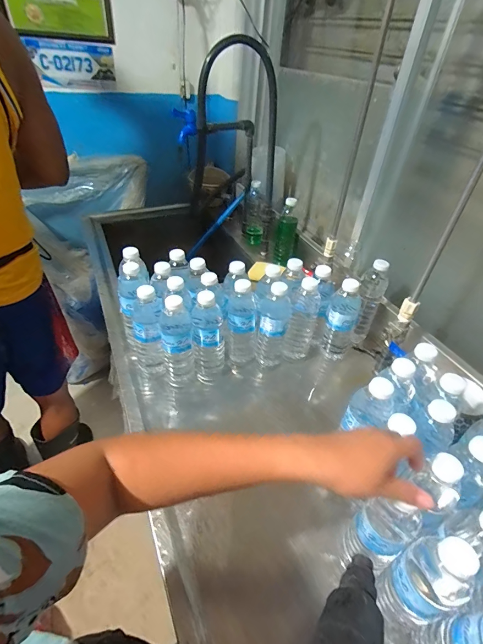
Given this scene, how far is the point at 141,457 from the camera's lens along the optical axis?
1.070 ft

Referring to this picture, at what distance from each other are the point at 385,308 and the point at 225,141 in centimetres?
97.4

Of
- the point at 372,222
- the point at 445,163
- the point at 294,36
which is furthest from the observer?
the point at 294,36

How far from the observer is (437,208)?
0.752m

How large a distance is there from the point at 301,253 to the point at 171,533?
80.1cm

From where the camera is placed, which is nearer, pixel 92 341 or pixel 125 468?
pixel 125 468

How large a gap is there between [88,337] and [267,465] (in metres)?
1.436

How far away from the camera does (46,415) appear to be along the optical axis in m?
1.077

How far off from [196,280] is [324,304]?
277mm

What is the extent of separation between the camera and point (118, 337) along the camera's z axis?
0.787 meters

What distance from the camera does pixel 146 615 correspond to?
3.504 ft

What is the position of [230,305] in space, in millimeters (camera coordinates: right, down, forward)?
(-23, -33, 687)

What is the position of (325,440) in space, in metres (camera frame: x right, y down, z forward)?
(0.085, 0.119, 0.335)

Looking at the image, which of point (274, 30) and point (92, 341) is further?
point (92, 341)

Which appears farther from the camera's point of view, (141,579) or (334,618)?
(141,579)

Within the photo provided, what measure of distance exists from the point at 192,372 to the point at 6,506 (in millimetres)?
477

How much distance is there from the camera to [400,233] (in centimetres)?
80.8

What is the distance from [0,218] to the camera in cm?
67.9

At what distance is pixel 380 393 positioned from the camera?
461 mm

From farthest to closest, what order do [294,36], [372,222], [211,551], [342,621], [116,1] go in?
[294,36] > [116,1] > [372,222] > [211,551] > [342,621]

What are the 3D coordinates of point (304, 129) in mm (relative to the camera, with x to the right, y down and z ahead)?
(205, -627, 1086)

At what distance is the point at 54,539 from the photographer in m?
0.241

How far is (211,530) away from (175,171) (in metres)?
1.424
